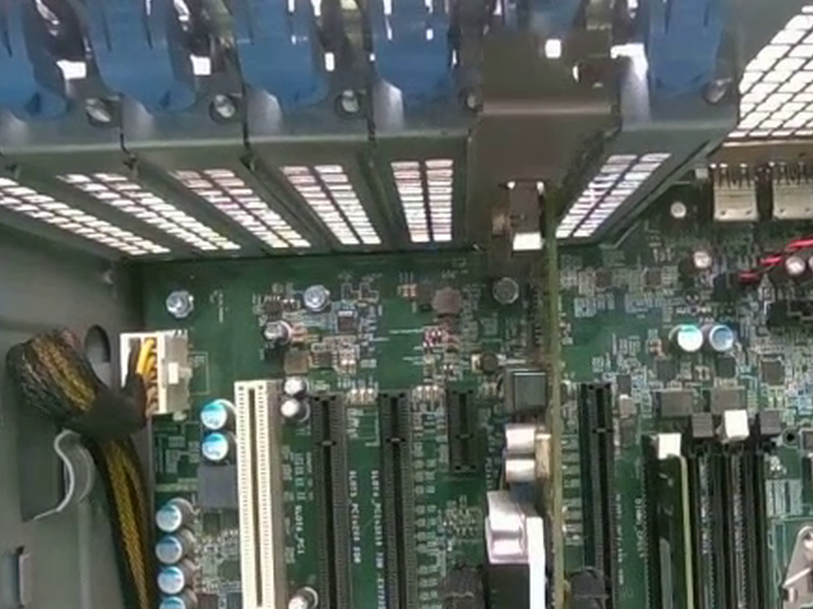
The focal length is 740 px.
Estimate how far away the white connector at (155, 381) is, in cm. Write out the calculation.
Actual span ~ 2.3 cm
Endpoints: (155, 332), (155, 415)
Apparent span = 415 - 332 = 83 px
Depth = focal length * actual span / apparent span = 740 * 2.3 / 83 = 20.5 cm
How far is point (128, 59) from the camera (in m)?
0.11
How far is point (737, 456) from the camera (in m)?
0.23
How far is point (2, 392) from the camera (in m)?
0.16
